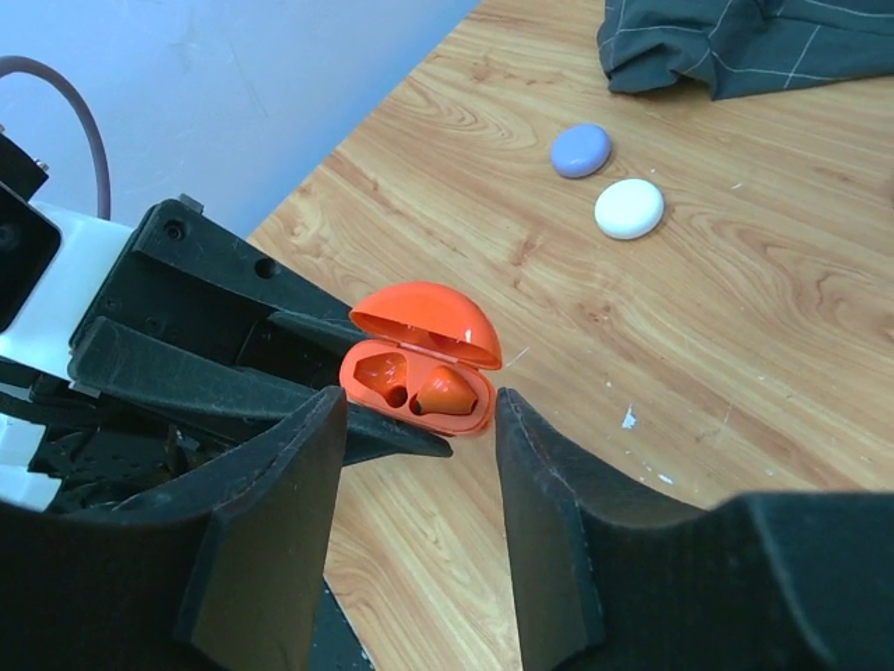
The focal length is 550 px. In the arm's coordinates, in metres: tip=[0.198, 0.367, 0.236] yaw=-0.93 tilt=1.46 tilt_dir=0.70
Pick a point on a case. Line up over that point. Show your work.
Case: at (419, 366)
Where the gripper would land: (444, 424)
Error right in the image ≈ -0.003 m
Error up in the image ≈ 0.015 m
Image right, in the arm's axes = (cos(yaw), sin(yaw)) = (cos(-0.93), sin(-0.93)) = (0.598, -0.802)
Image up, in the arm's axes = (-sin(yaw), cos(yaw)) = (0.802, 0.598)
Move = error right × image right + error up × image up = -0.003 × (0.598, -0.802) + 0.015 × (0.802, 0.598) = (0.010, 0.011) m
Goal = tip + move = (0.198, 0.367) + (0.010, 0.011) = (0.208, 0.378) m
Distance to move = √(0.010² + 0.011²) = 0.015 m
Lined up before moving (within 0.02 m)? 0.015 < 0.02, so yes
